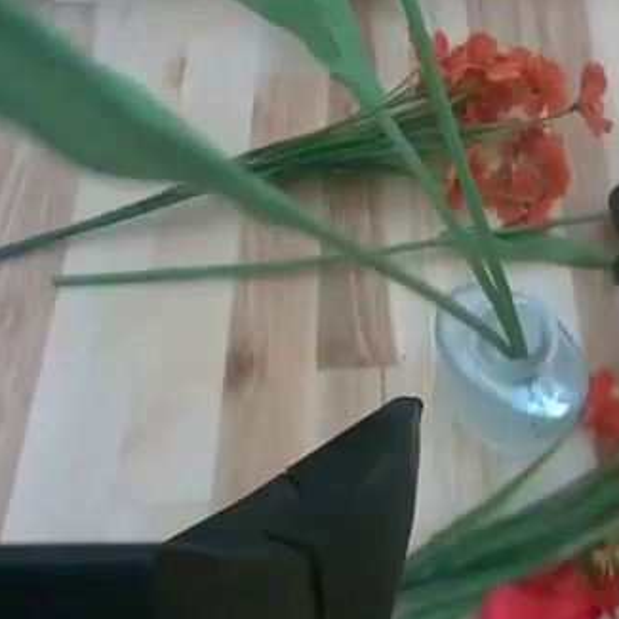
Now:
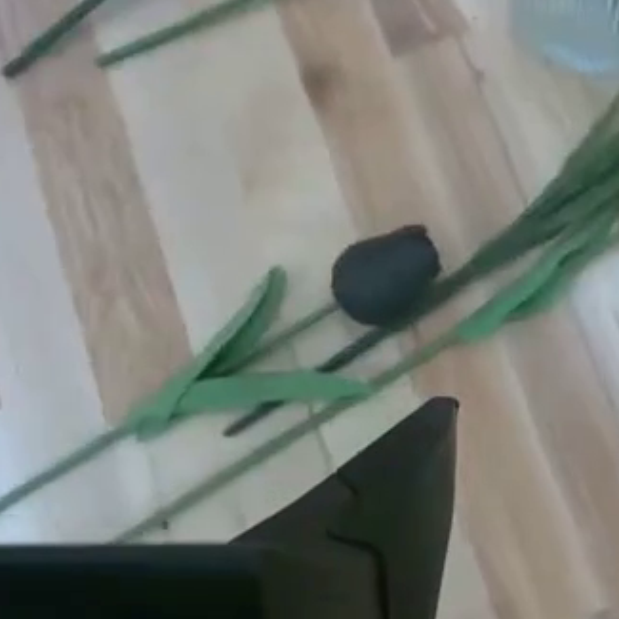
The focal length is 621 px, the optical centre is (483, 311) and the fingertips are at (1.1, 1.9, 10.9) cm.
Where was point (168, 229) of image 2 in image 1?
[29, 460]
